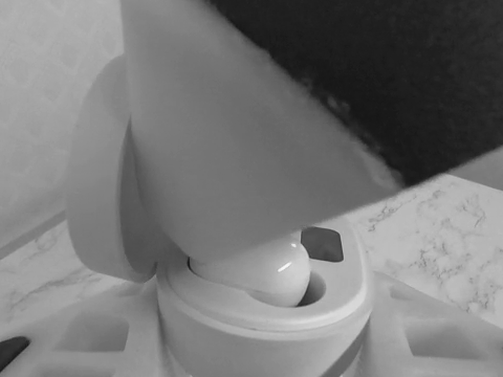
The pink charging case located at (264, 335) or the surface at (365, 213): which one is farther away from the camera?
The surface at (365, 213)
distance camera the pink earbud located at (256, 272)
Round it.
6 cm
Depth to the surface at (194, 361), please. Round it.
6 cm
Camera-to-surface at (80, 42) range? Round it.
51 cm
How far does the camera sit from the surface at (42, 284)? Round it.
46 cm
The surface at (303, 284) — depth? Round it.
7 cm
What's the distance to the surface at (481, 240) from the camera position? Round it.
52 cm
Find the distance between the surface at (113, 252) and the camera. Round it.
6 cm
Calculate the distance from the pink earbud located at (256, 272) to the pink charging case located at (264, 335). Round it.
1 cm
